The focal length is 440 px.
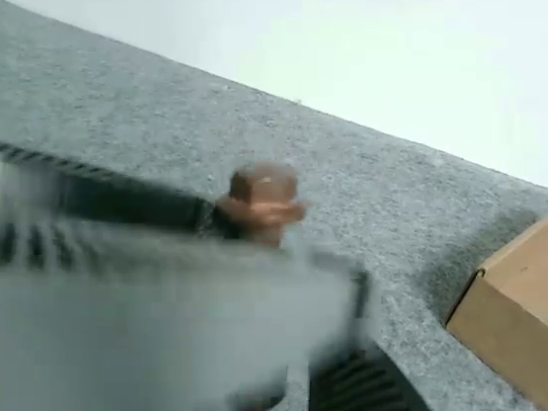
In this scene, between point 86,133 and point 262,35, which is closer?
point 86,133

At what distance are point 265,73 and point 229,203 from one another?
410 mm

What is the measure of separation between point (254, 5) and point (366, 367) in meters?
0.434

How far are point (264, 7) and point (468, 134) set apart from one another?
0.780ft

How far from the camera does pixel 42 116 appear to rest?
0.392 meters

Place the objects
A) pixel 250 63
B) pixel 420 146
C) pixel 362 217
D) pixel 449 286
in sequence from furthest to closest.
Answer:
pixel 250 63 → pixel 420 146 → pixel 362 217 → pixel 449 286

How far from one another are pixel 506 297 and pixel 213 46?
397 millimetres

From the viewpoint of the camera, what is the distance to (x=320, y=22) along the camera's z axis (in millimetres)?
434

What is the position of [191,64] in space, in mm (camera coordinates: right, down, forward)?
(-96, -164, 522)

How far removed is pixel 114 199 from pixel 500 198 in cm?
36.4

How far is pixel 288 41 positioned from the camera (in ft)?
1.497

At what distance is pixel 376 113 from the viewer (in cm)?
45.3

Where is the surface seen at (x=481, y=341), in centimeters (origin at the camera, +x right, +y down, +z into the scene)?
(11.6, 7.6, 24.7)

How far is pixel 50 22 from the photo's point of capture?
0.575 meters

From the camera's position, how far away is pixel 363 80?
1.452 ft

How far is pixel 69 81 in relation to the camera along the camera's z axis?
453 millimetres

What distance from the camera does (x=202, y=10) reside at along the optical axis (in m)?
0.482

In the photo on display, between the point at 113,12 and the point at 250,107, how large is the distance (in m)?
0.221

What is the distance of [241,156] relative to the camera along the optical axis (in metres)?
0.385

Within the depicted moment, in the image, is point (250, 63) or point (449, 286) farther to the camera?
point (250, 63)

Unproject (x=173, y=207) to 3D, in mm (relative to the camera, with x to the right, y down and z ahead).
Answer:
(-24, 1, 108)

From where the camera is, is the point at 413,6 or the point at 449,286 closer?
the point at 449,286

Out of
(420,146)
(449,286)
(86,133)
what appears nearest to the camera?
(449,286)
